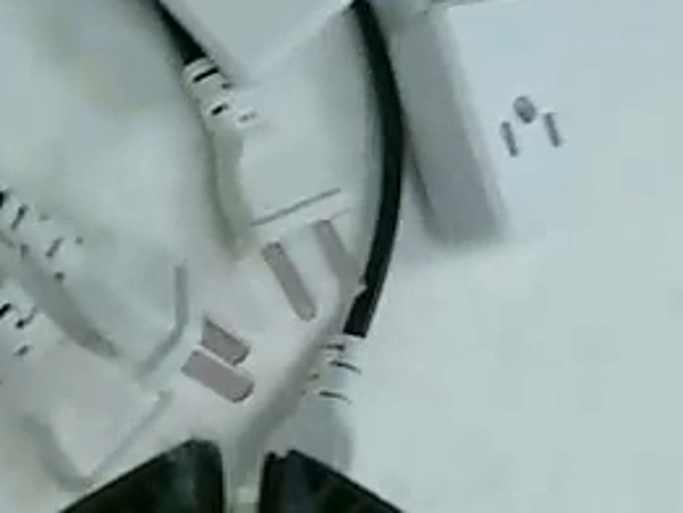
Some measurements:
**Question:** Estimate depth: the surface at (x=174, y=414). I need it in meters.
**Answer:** about 0.209 m

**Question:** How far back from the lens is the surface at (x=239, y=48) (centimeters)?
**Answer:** about 20.2 cm

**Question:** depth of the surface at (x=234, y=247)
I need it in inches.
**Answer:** about 8.7 in

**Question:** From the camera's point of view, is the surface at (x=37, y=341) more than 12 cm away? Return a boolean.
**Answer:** true

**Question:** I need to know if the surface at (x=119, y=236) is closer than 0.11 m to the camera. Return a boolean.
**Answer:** false

